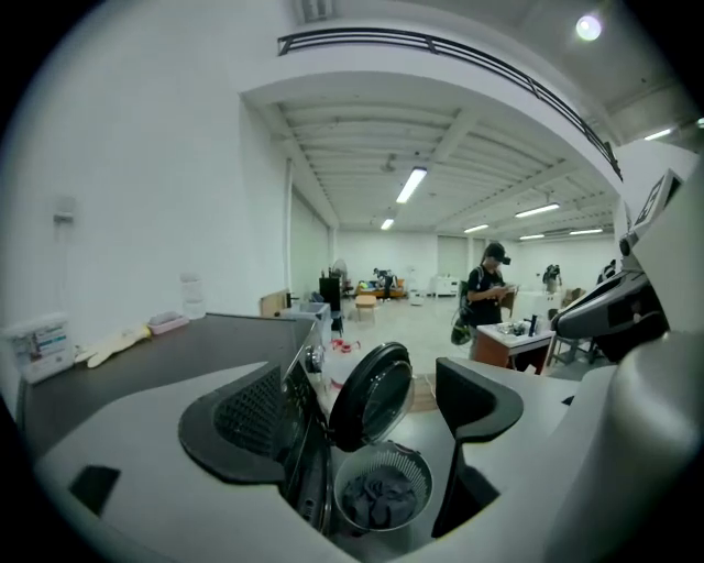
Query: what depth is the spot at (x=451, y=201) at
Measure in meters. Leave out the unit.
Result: 3.45
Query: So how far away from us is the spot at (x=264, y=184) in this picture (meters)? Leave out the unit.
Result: 1.40
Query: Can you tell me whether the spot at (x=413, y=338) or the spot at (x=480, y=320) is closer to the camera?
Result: spot at (x=480, y=320)
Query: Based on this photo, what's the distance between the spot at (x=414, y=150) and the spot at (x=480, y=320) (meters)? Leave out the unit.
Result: 2.28
